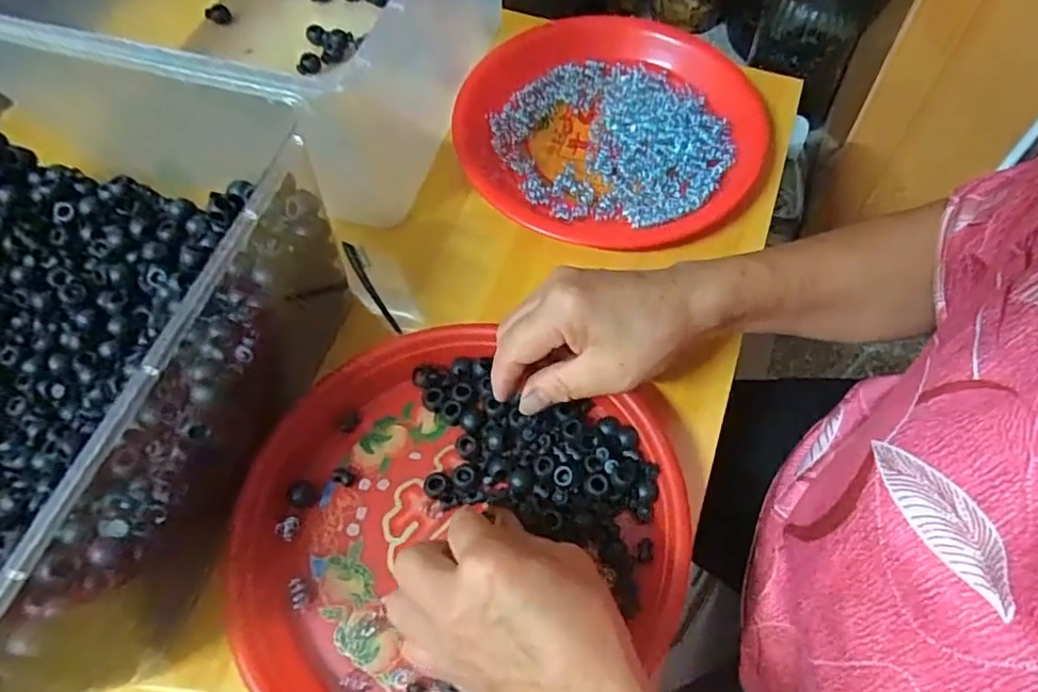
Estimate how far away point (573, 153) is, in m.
0.453
